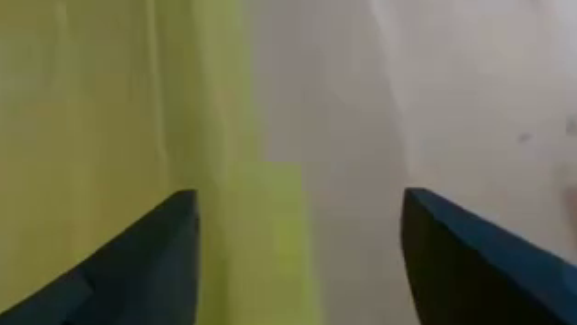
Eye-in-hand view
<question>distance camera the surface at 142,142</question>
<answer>15.9 centimetres.</answer>
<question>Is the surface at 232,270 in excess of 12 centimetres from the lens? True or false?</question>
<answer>True.</answer>
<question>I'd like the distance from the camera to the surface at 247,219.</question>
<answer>15.9 centimetres.</answer>
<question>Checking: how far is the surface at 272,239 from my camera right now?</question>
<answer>15.9 centimetres.</answer>
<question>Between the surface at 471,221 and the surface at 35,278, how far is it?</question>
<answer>10.6 centimetres.</answer>
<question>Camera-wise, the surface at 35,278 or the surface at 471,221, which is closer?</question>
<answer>The surface at 471,221.</answer>
